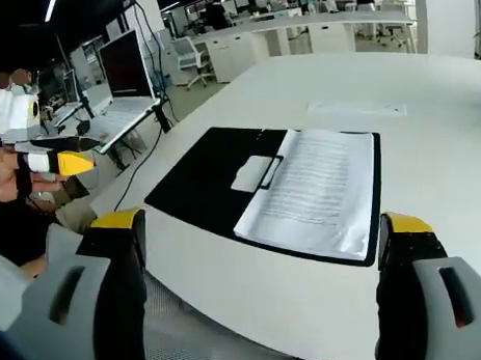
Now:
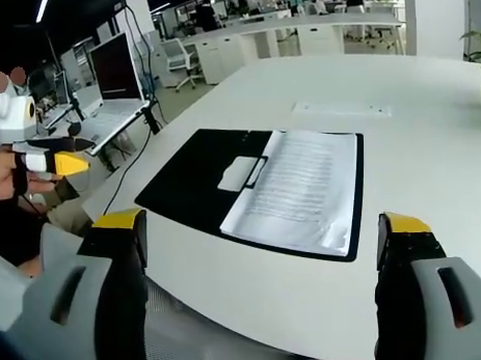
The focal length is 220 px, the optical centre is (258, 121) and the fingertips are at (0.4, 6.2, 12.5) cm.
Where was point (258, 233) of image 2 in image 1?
[273, 236]
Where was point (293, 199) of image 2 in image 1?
[310, 201]
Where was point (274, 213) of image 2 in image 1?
[290, 215]
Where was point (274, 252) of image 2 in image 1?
[289, 256]
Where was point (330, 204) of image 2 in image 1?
[348, 207]
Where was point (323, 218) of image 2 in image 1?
[341, 221]
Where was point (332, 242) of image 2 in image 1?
[350, 246]
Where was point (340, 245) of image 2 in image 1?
[358, 249]
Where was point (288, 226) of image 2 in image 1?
[305, 229]
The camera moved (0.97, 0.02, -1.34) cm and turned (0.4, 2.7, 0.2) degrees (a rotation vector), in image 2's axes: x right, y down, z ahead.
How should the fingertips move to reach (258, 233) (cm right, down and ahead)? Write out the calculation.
Same point in image 1: (273, 236)
Lens distortion: too large to triangulate
Depth by eye ≈ 32.0 cm
Right of the camera ≈ 0.0 cm
Down from the camera ≈ 18.2 cm
Offset = (right, down, depth) − fingertips = (0.0, 18.2, 32.0) − (0.4, 6.2, 12.5) = (-0.4, 12.0, 19.5) cm
Would the fingertips close on that exact spot? no
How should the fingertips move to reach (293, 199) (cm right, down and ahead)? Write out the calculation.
Same point in image 1: (310, 201)
Lens distortion: small
Without the rotation = (310, 201) rotated by (-0.4, -2.7, -0.2) degrees = (300, 202)
Parallax in x = 300 − 293 = 7 px, too small to triangulate
Depth by eye ≈ 36.7 cm
Right of the camera ≈ 6.2 cm
Down from the camera ≈ 13.9 cm
Offset = (right, down, depth) − fingertips = (6.2, 13.9, 36.7) − (0.4, 6.2, 12.5) = (5.8, 7.7, 24.2) cm
Would the fingertips close on that exact spot? no
